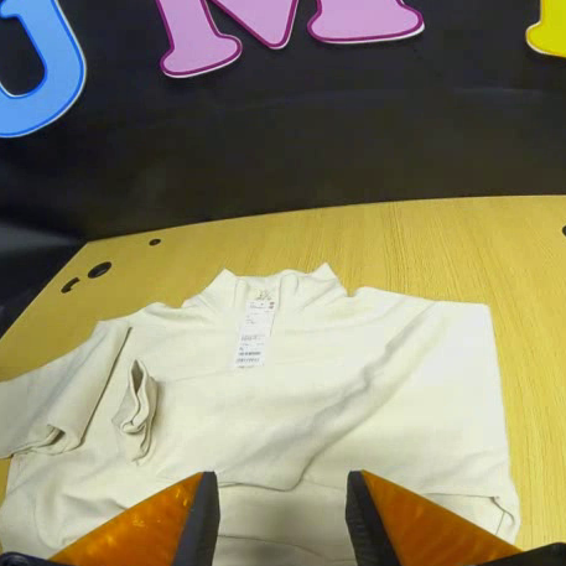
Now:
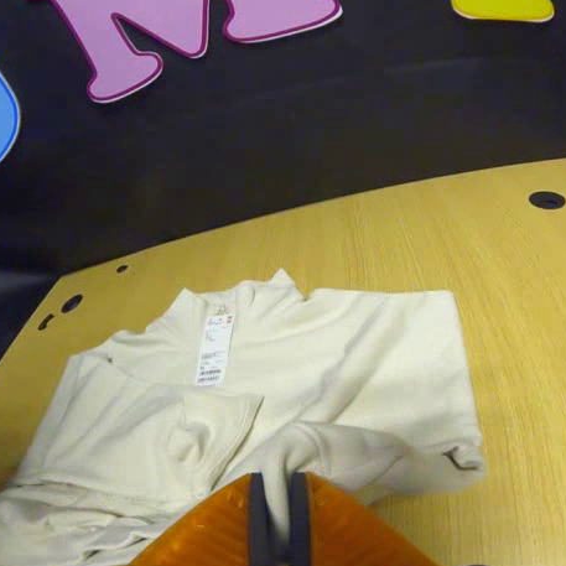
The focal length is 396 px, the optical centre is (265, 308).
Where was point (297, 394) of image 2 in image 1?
[336, 385]
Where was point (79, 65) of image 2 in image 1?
[157, 37]
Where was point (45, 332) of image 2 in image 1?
[68, 295]
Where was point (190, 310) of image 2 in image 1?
[231, 291]
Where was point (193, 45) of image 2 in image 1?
[275, 36]
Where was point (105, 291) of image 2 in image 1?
[136, 262]
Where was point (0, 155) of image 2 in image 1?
[56, 114]
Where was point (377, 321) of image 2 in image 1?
[419, 325]
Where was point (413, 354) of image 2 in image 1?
[450, 360]
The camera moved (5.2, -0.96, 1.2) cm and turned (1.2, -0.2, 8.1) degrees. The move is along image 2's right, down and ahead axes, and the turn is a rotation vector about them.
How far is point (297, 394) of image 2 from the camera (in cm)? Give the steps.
Match in image 1: (336, 385)
Lens distortion: too large to triangulate
Depth by eye ≈ 35.4 cm
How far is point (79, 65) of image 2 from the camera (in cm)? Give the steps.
Match in image 1: (157, 37)
Lens distortion: too large to triangulate
Depth by eye ≈ 41.0 cm
